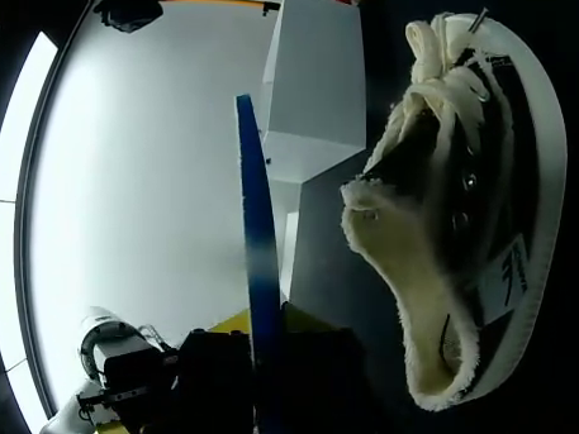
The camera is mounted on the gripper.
Tell me how far into the scene the point at x=76, y=48 sits, measured from the camera. No need to be exact. Tell me briefly. 1.3 m or so.
Camera-to-point at x=145, y=313 range? No need to be exact. Answer in a sentence. Its depth is about 1.5 m.
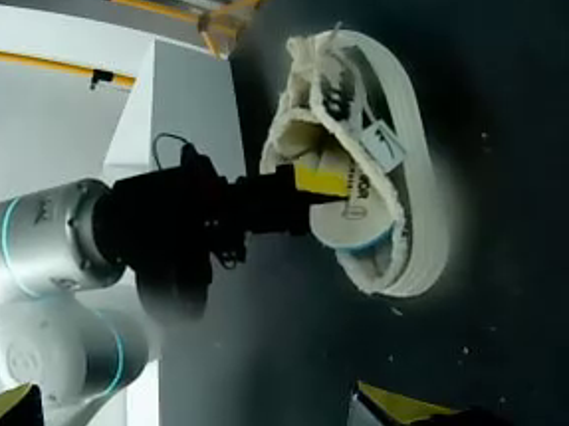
Tell me how far into the scene the point at x=296, y=355 sits, measured from the camera. No need to be exact. Tell me briefly. 0.4 m or so.
Camera-to-point at x=137, y=395 range? No need to be exact. Answer in a sentence. Its depth is about 1.3 m.
